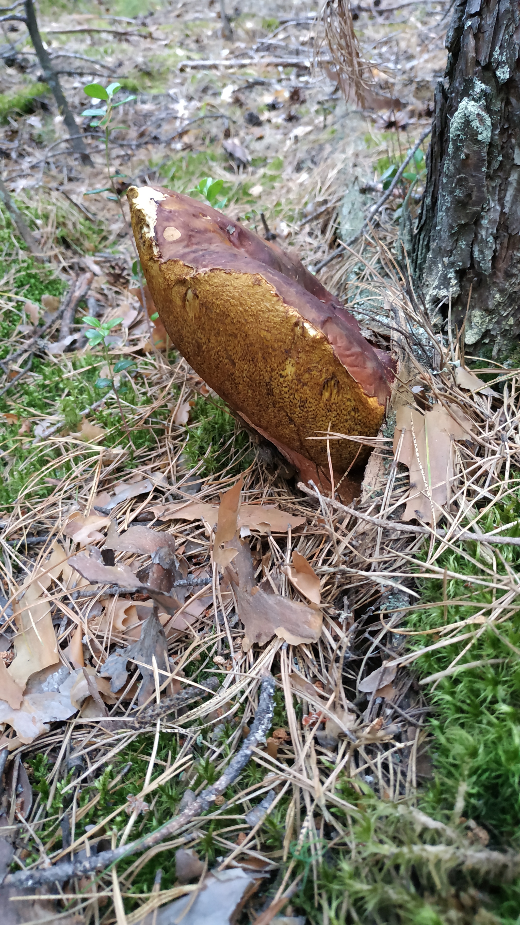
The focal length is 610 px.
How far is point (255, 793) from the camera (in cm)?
19.5
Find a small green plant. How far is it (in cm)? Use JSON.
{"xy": [119, 367], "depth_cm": 34.1}
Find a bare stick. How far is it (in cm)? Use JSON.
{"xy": [376, 205], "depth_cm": 36.3}
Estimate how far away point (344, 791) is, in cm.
18.6
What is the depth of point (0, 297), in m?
0.433
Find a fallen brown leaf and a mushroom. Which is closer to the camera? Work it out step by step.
Fallen brown leaf: pixel (35, 622), depth ≈ 25.9 cm
Mushroom: pixel (261, 330), depth ≈ 21.6 cm
Compare the depths: 21.6 < 25.9
Closer to the camera: mushroom
